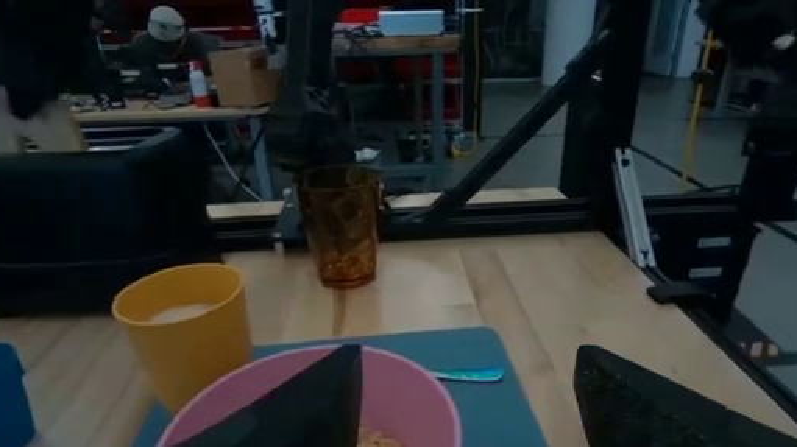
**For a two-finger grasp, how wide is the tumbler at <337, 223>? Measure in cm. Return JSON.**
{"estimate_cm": 7.6}

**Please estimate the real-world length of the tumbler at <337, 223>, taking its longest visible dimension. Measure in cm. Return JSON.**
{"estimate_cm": 14.4}

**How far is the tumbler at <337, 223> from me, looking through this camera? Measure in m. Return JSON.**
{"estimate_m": 0.517}

